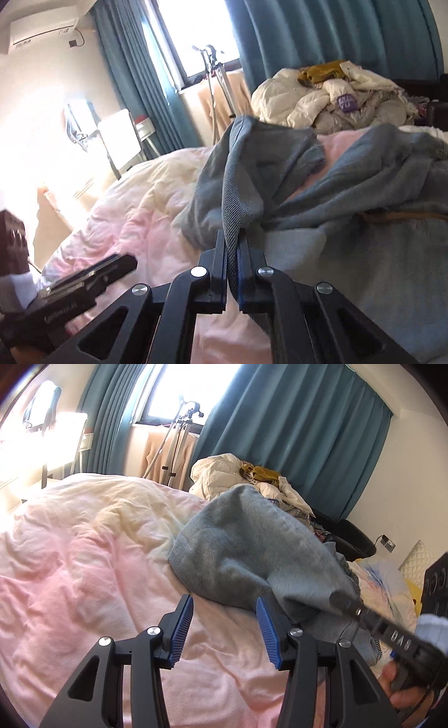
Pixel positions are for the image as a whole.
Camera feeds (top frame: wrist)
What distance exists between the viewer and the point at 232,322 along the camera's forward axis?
0.611 feet

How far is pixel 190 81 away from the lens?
1.599m

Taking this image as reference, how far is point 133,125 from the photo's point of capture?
1281mm

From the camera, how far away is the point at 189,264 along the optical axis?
11.43 inches

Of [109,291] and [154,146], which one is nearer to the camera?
[109,291]

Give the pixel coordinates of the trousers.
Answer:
(380, 255)

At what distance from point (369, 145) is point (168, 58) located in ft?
5.875

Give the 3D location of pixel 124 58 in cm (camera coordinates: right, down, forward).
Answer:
(-101.2, -124.3, 144.5)

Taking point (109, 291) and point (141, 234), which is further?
point (141, 234)

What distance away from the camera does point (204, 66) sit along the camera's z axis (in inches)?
44.23

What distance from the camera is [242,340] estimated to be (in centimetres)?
16.1

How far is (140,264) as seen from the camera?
30.8 centimetres

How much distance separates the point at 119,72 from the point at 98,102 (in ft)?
1.219

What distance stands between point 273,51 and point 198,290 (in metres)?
1.427

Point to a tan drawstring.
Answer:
(412, 217)

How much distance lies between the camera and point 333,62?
798mm

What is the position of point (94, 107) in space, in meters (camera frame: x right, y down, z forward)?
(-1.263, -0.727, 1.449)

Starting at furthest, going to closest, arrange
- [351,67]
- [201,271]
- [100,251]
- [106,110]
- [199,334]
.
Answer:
[106,110] → [351,67] → [100,251] → [199,334] → [201,271]

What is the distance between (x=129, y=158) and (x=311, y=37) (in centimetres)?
154.6
